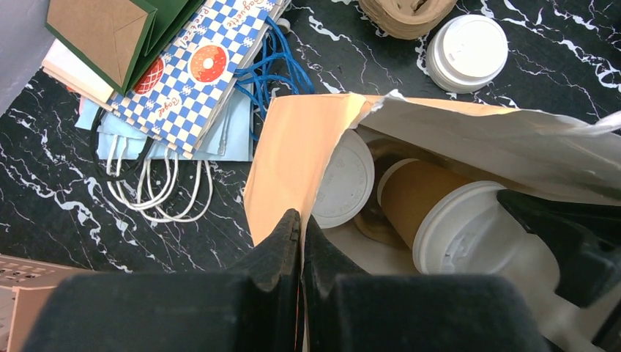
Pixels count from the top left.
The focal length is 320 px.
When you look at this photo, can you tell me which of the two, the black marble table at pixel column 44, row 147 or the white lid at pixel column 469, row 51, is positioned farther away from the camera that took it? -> The black marble table
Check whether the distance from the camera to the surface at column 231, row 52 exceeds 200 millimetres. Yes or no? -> Yes
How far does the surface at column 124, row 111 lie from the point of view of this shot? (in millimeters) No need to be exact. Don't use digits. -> Three hundred eighty millimetres
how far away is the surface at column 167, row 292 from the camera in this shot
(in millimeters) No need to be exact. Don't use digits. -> Thirty-two millimetres
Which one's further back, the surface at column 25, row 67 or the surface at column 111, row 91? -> The surface at column 25, row 67
